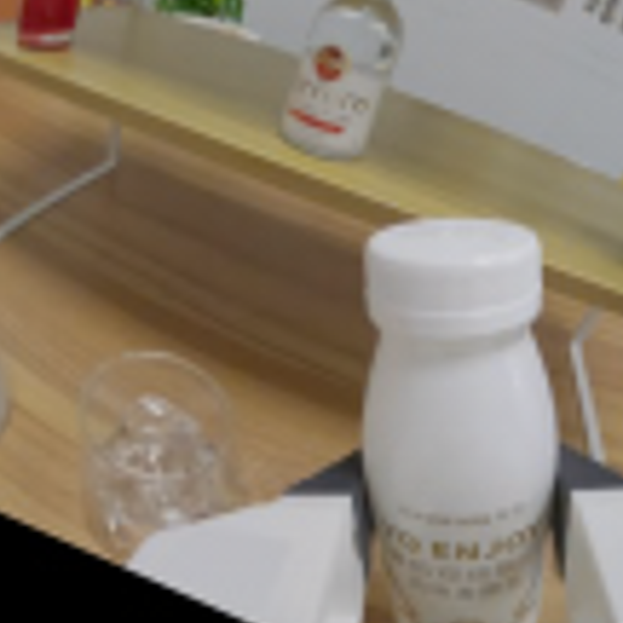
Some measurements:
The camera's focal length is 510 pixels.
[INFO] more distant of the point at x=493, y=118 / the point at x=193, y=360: the point at x=493, y=118
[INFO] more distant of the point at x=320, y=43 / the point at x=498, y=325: the point at x=320, y=43
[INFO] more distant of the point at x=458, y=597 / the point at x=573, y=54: the point at x=573, y=54
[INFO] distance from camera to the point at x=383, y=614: 8.3 in
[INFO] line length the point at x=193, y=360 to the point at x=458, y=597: 9.3 in
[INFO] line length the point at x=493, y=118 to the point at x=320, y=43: 73.9 in
